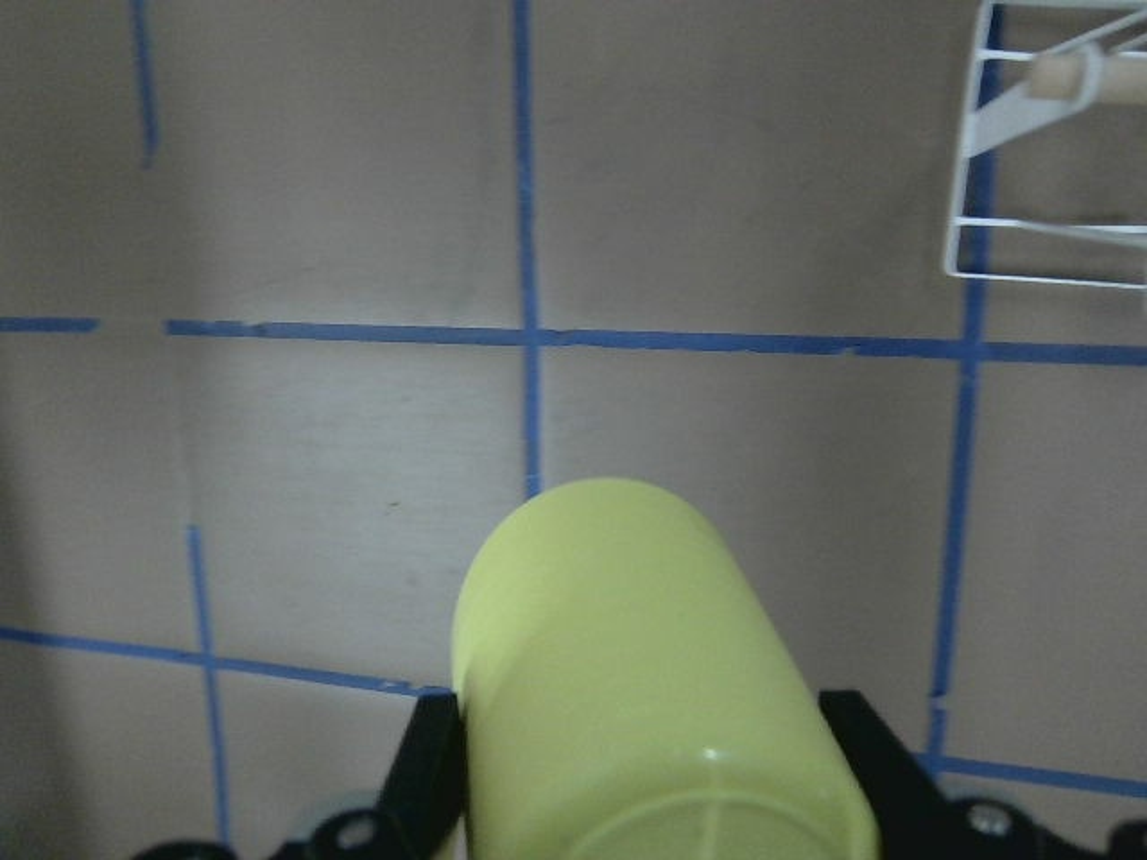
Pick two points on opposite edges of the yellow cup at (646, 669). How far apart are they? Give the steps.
True span: about 6.2 cm
Endpoints: (454, 669), (794, 669)
Span in pixels = 794 - 454 = 340 px
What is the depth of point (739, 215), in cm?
44.5
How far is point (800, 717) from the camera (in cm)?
12.2
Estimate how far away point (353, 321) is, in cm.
51.2
